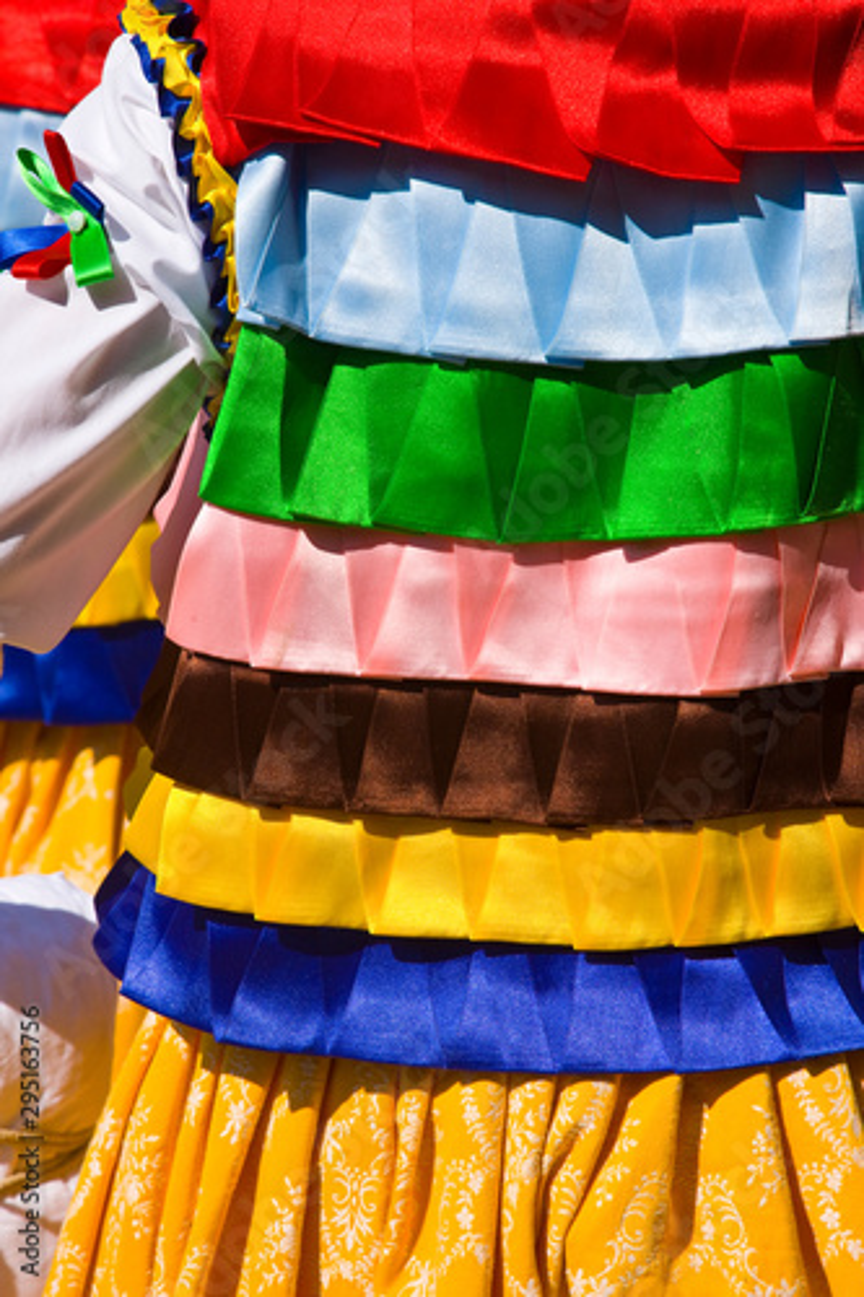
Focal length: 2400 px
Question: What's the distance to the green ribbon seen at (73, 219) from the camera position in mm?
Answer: 1091

